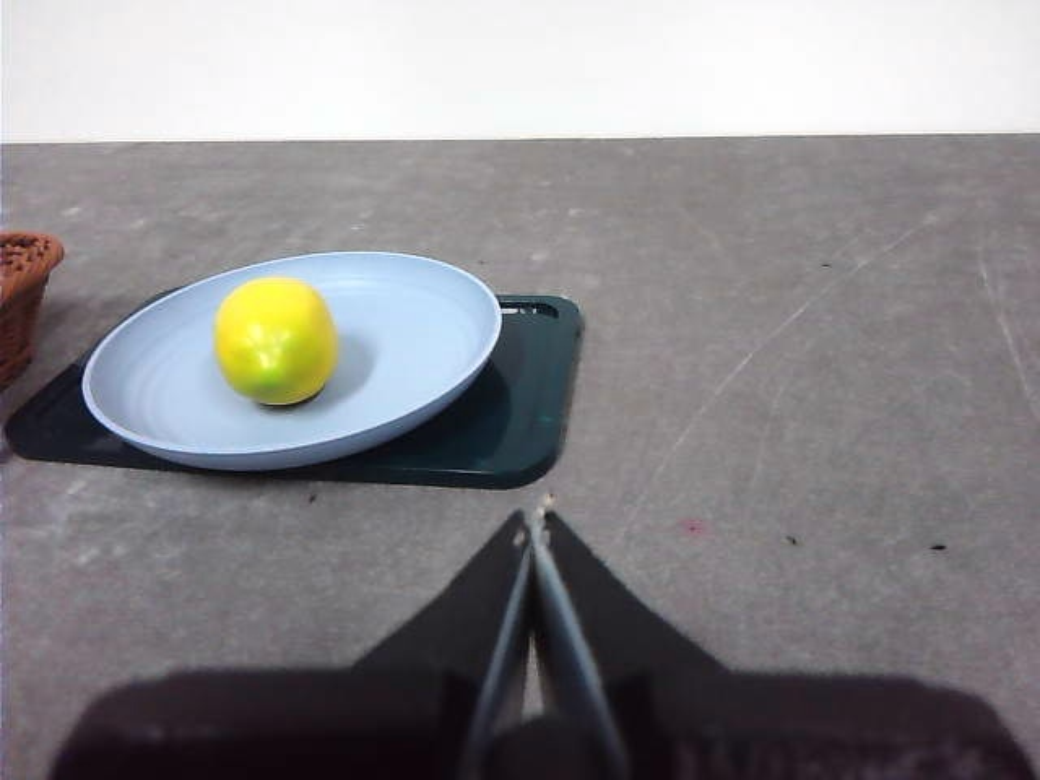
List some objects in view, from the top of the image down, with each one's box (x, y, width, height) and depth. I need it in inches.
- brown wicker basket: [0, 232, 63, 158], 15.1 in
- light blue plate: [83, 252, 417, 218], 15.8 in
- black tray: [5, 296, 577, 192], 13.4 in

